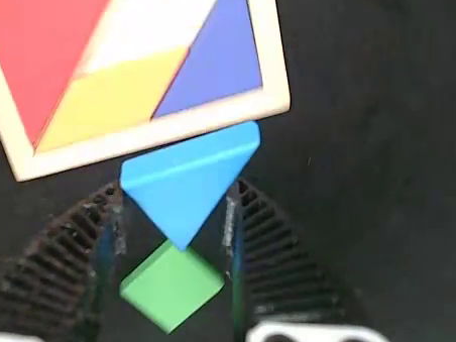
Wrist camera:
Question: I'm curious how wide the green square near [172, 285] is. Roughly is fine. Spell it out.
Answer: Four centimetres

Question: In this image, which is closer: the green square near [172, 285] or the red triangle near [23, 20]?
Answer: The red triangle

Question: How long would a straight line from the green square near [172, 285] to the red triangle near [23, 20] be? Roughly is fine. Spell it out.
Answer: Fourteen centimetres

